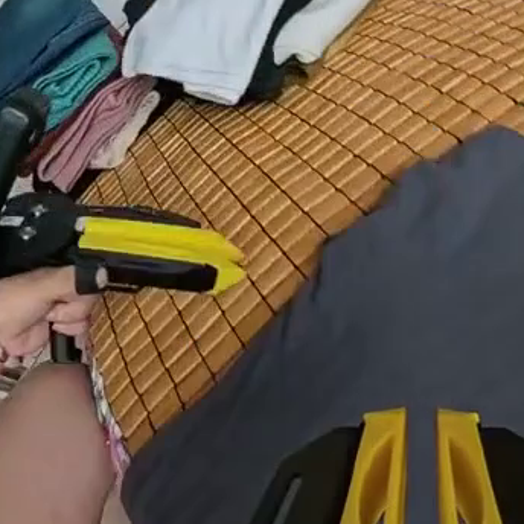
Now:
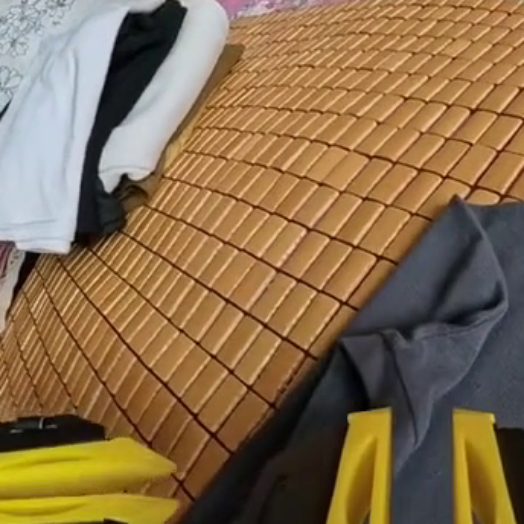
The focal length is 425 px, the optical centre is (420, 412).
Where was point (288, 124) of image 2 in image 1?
[447, 55]
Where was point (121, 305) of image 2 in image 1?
[274, 159]
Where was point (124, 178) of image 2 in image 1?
[292, 58]
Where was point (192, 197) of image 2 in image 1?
[353, 90]
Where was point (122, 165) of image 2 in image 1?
[295, 46]
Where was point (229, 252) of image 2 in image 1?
[388, 140]
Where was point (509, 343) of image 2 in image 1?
out of view
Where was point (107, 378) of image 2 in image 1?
[258, 211]
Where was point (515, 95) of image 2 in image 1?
out of view
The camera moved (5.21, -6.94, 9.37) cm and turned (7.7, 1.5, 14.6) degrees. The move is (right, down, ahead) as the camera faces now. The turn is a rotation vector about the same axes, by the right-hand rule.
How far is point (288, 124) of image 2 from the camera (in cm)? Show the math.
Same point in image 1: (447, 55)
Lens distortion: too large to triangulate
Estimated depth ≈ 35.0 cm
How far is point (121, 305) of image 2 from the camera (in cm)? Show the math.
Same point in image 1: (274, 159)
Lens distortion: too large to triangulate
Estimated depth ≈ 33.7 cm
